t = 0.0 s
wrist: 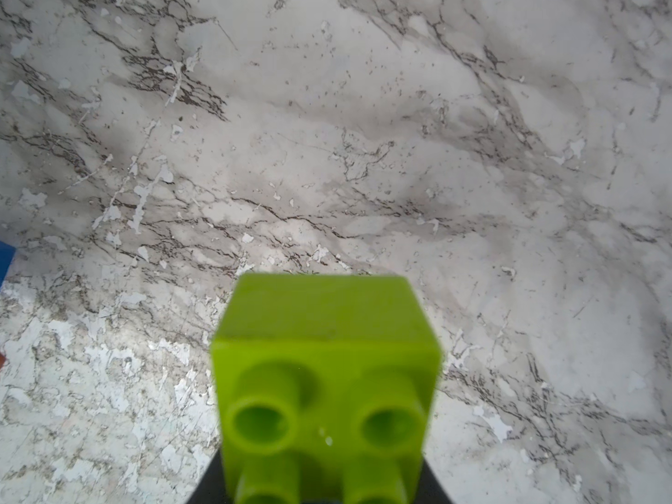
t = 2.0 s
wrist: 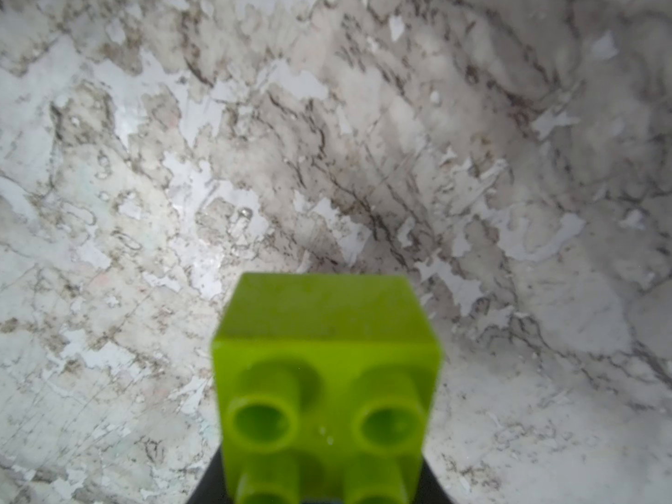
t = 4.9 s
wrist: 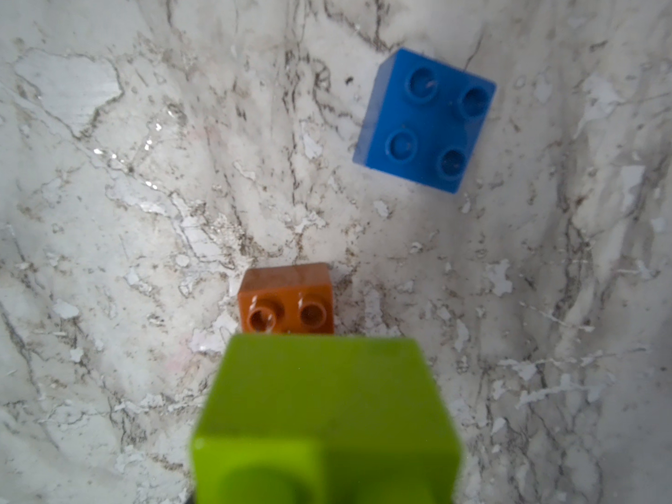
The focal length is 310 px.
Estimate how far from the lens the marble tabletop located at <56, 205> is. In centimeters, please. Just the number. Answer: 9.9
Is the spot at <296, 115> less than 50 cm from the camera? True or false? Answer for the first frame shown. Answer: True.
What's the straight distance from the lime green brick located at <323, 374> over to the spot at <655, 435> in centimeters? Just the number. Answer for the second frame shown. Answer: 16.8
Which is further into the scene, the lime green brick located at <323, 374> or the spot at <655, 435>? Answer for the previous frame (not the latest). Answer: spot at <655, 435>
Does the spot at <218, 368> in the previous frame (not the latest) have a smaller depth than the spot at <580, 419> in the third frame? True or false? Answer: True.
